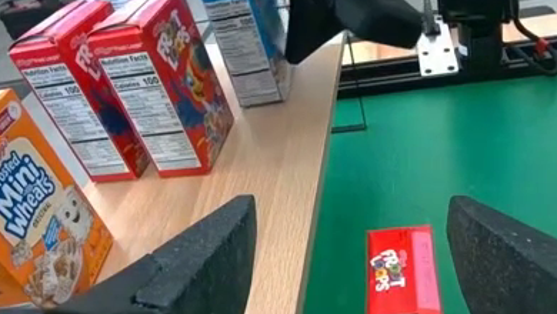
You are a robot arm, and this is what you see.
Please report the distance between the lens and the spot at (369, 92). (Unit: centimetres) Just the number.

64.5

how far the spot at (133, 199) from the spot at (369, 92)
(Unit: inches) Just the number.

15.5

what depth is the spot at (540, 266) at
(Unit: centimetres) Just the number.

6.9

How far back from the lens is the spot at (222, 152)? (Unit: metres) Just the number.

0.373

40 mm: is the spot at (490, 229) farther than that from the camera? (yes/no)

yes

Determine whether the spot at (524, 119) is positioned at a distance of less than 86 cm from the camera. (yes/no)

yes

